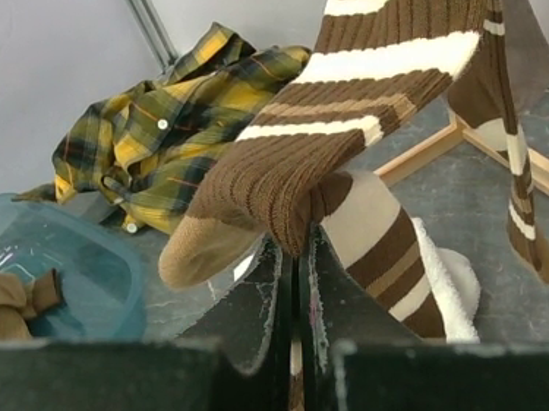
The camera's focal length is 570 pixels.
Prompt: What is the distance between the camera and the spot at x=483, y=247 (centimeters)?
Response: Roughly 55.7cm from the viewpoint.

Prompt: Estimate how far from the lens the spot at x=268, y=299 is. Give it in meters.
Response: Roughly 0.096m.

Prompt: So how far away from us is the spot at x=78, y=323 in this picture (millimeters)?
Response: 664mm, roughly.

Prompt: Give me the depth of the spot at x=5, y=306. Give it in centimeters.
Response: The spot at x=5, y=306 sits about 63.7cm away.

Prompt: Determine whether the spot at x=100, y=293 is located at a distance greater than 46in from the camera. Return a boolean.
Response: False

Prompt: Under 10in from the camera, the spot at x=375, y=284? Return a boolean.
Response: True

